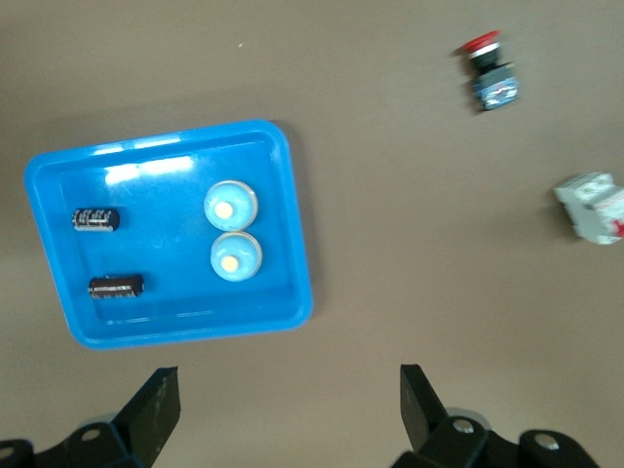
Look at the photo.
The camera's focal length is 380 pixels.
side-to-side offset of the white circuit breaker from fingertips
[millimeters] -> 322 millimeters to the right
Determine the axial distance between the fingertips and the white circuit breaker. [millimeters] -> ~260 millimeters
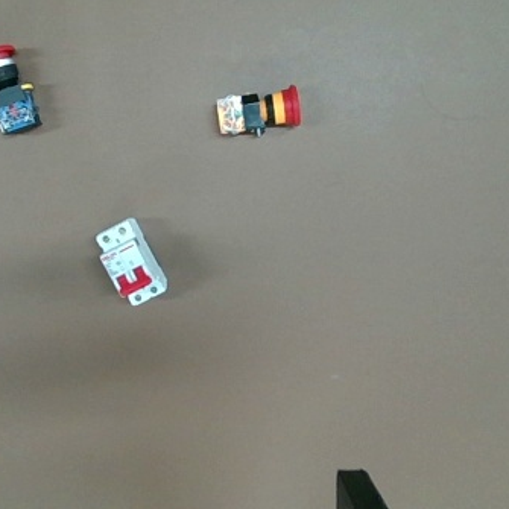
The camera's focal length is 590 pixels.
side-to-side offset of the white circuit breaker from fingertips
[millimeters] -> 46 millimeters to the left
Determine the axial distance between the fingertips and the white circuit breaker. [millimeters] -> ~380 millimeters
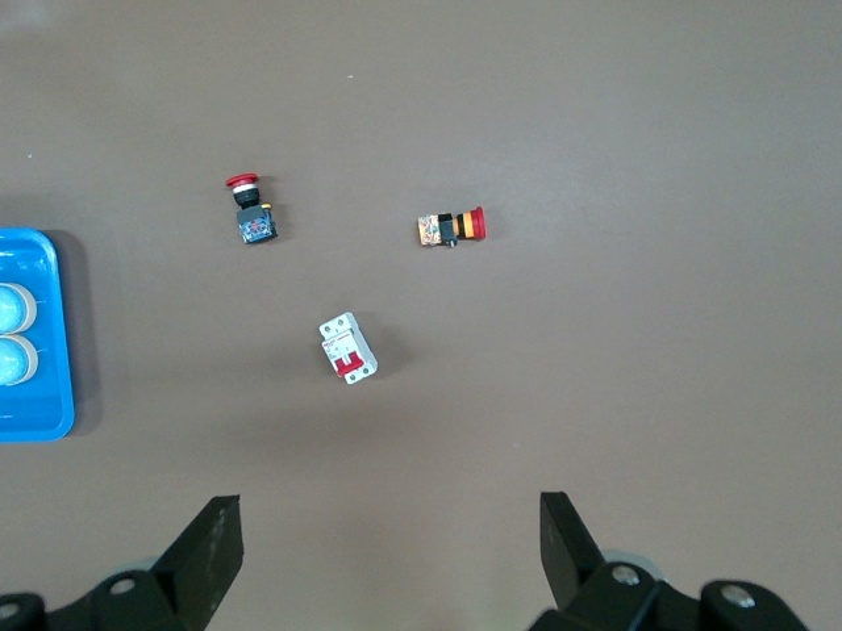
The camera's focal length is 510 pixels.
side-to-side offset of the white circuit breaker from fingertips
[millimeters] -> 69 millimeters to the left
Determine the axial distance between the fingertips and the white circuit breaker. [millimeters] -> ~407 millimeters
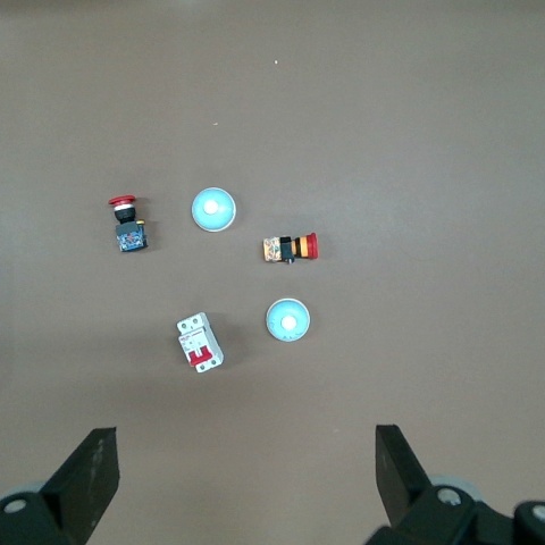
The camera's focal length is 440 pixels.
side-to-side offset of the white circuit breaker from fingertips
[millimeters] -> 89 millimeters to the left
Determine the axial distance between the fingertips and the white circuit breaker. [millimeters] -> ~427 millimeters
